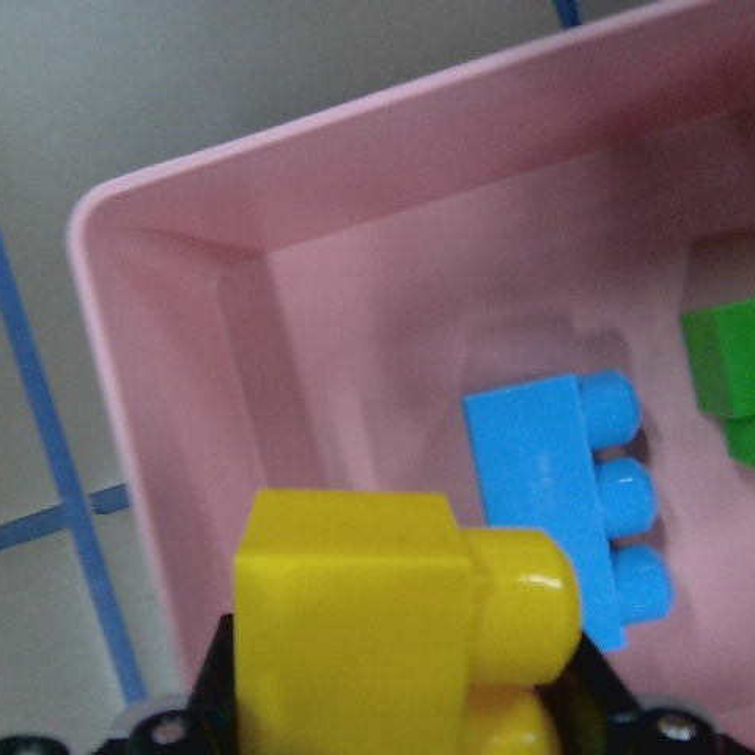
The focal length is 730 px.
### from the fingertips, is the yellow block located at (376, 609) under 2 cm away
Nope.

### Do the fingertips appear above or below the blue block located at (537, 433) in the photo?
Below.

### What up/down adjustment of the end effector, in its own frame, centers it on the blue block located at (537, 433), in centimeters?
3.0 cm up.

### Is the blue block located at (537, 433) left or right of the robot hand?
Right.

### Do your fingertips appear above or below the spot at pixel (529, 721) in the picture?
Above.

